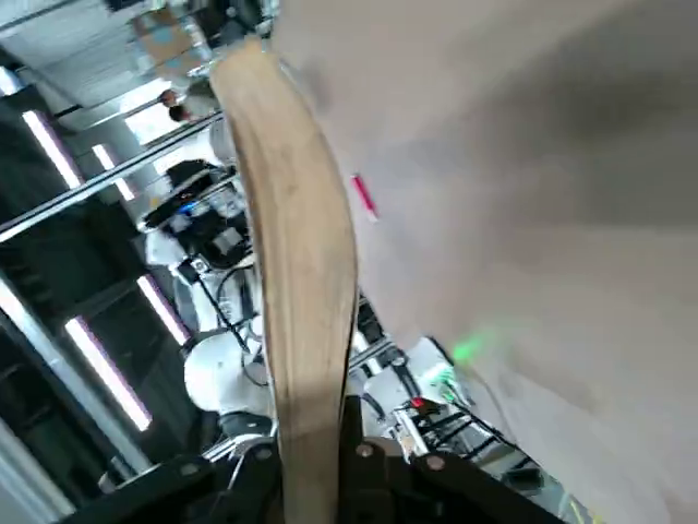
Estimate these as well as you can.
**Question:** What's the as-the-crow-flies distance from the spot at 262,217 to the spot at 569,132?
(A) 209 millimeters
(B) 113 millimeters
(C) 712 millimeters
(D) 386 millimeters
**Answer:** D

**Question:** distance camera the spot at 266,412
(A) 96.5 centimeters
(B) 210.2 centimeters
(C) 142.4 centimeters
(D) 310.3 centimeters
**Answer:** A

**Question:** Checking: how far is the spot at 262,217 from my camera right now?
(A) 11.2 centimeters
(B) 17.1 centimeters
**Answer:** A

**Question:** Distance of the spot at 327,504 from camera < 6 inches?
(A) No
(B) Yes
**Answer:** B

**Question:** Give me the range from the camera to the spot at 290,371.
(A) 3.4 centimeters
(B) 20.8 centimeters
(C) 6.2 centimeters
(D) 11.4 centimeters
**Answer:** D

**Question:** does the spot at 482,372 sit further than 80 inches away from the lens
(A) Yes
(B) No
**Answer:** B

